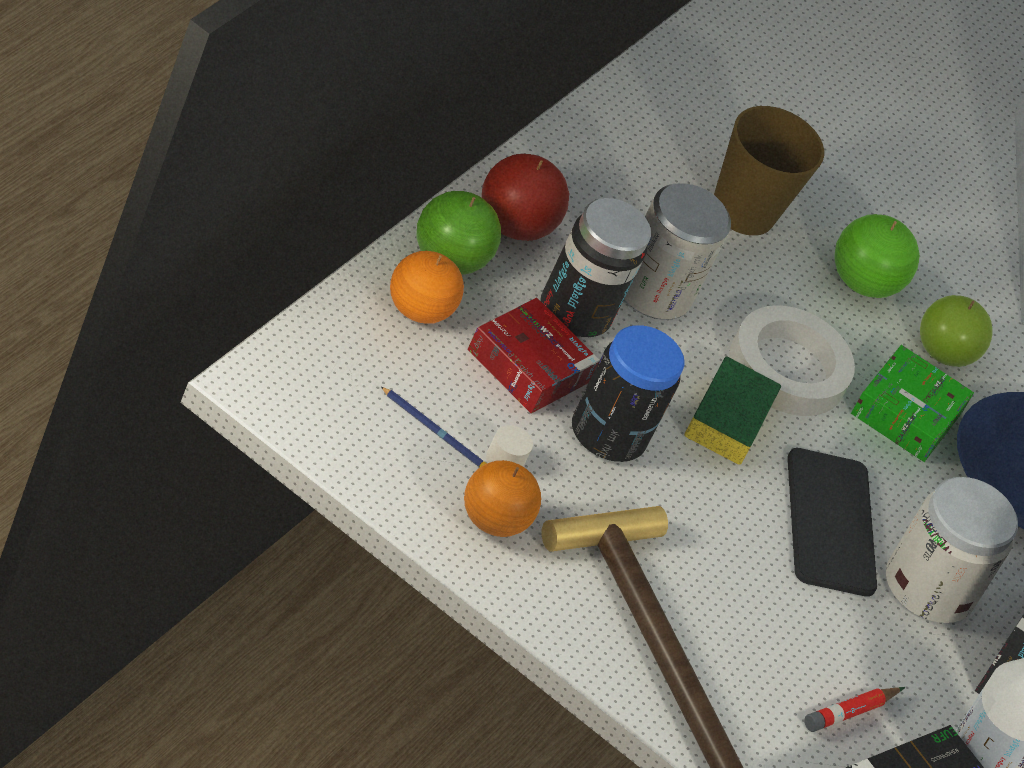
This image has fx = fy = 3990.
- the jar located at <628, 393> depth (from camera): 3.4 m
- the cylinder located at <510, 445> depth from viewpoint: 3.4 m
- the hammer located at <647, 612> depth estimate: 3.3 m
- the marker located at <849, 708> z-depth: 3.4 m
- distance from camera to pixel <493, 469>: 3.4 m
